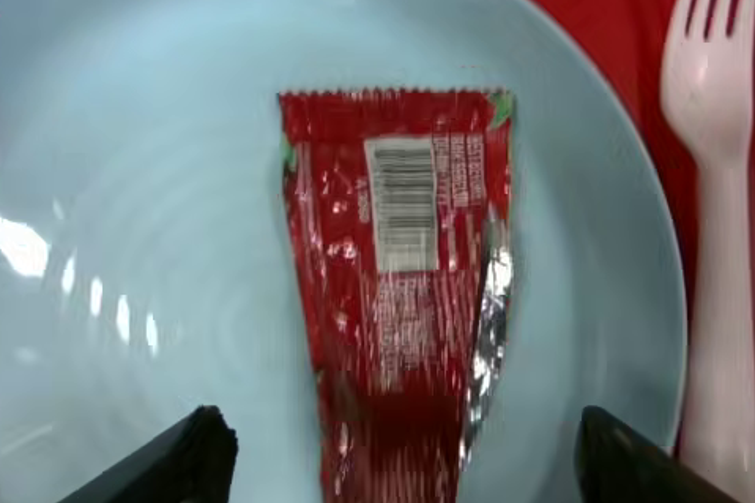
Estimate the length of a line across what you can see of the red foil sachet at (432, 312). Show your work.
True size ≈ 5.0 cm
Endpoints: (304, 312), (505, 312)
Size in pixels = 505 − 304 = 201 px
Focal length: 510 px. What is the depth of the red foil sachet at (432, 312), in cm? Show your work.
Distance = focal length × true size / size in pixels = 510 × 5.0 / 201 = 12.7 cm
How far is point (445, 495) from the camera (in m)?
0.127
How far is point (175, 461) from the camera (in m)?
0.073
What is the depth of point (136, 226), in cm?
13.0
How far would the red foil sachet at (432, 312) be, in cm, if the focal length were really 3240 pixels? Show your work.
Distance = focal length × true size / size in pixels = 3240 × 5.0 / 201 = 80.6 cm
